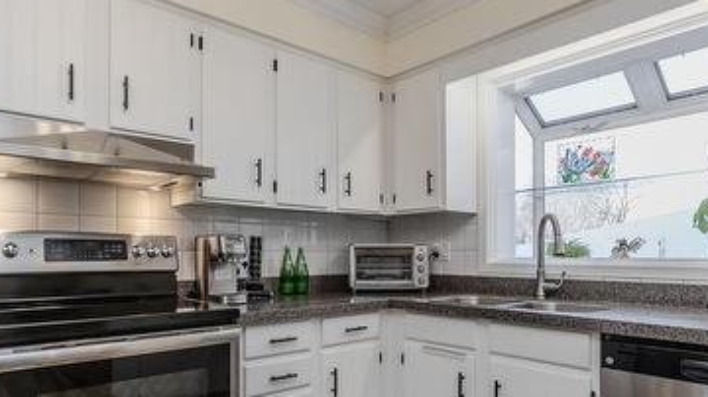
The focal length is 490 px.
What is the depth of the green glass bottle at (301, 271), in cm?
276.2
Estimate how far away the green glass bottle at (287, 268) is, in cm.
272.9
